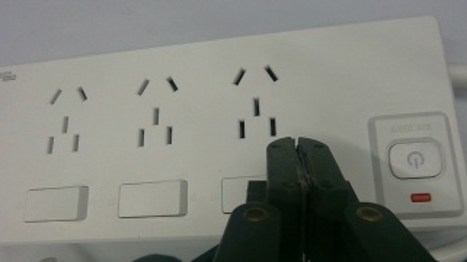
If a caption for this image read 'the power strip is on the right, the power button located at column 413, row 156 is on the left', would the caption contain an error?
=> yes
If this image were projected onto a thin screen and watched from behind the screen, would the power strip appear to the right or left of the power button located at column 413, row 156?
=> right
